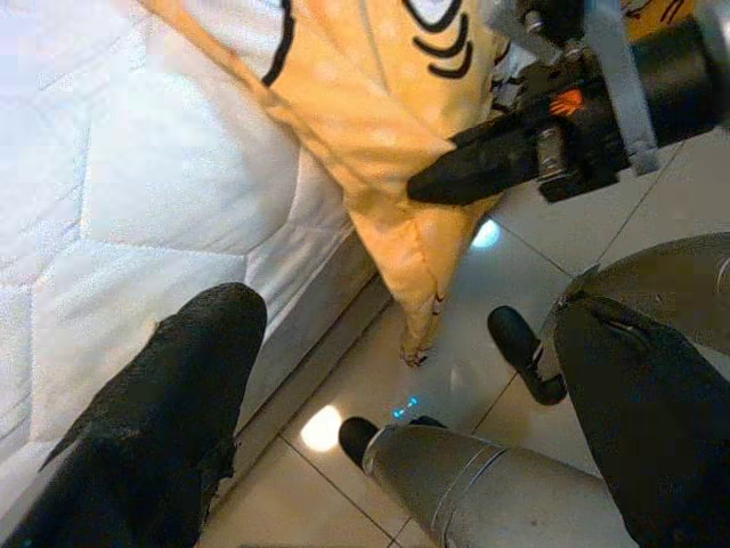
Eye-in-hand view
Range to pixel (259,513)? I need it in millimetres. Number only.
731

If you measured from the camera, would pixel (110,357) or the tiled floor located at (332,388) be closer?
pixel (110,357)

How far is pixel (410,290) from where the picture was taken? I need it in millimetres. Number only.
301

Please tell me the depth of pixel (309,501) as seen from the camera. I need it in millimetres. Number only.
735

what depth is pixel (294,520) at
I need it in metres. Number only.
0.729

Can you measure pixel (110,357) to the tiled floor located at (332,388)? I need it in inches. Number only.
21.2

